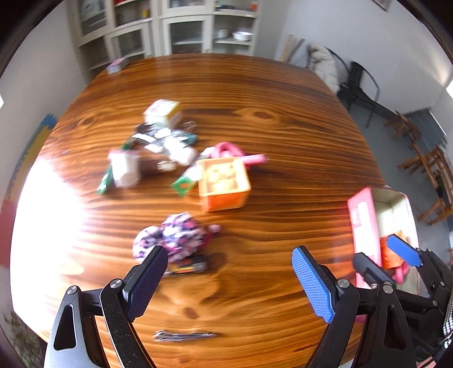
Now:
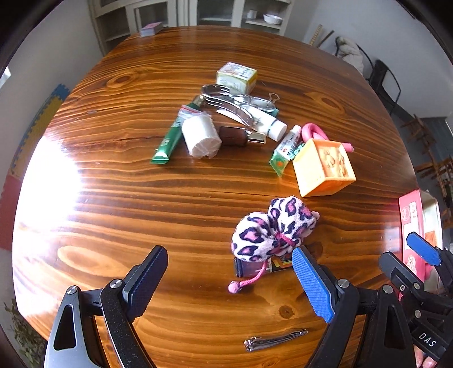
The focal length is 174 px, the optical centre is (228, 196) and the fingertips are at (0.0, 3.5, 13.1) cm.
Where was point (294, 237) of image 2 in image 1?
[178, 246]
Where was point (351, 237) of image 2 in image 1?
[266, 247]
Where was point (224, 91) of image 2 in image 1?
[151, 128]
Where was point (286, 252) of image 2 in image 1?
[175, 259]
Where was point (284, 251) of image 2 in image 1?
[173, 258]
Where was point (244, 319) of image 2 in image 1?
[155, 313]
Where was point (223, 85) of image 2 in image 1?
[150, 123]
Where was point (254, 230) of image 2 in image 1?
[145, 239]
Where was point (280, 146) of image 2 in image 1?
[187, 170]
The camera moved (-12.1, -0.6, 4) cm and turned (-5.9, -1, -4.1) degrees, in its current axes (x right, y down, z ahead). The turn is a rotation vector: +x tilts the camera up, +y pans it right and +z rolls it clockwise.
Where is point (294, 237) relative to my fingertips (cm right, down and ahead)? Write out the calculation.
Same point in image 1: (178, 246)
Lens distortion: too large to triangulate
Estimated depth ≈ 15.0 cm
Right of the camera ≈ 6.1 cm
Down from the camera ≈ 3.7 cm
Offset = (right, down, depth) − fingertips = (6.1, 3.7, 15.0) − (0.0, 3.5, 13.1) = (6.1, 0.2, 1.9) cm
Between the fingers? no
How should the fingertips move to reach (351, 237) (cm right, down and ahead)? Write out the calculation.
Same point in image 1: (266, 247)
Lens distortion: too large to triangulate
Estimated depth ≈ 20.1 cm
Right of the camera ≈ 17.8 cm
Down from the camera ≈ 5.8 cm
Offset = (right, down, depth) − fingertips = (17.8, 5.8, 20.1) − (0.0, 3.5, 13.1) = (17.8, 2.3, 7.0) cm
Between the fingers? no
